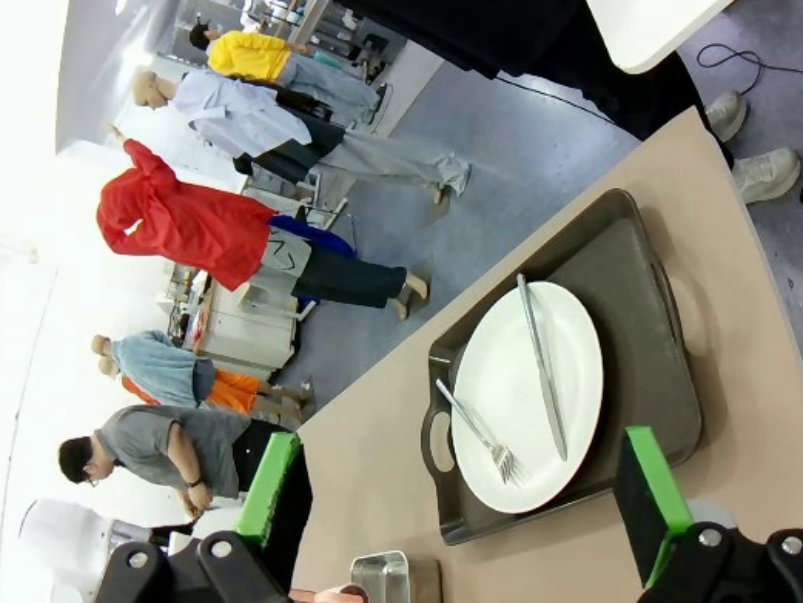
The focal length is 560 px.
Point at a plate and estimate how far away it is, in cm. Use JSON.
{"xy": [497, 384], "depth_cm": 66.4}
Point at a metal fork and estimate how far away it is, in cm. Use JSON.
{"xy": [500, 454], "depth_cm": 62.3}
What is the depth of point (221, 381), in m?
3.735
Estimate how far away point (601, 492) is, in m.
0.484
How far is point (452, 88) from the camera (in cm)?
312.5
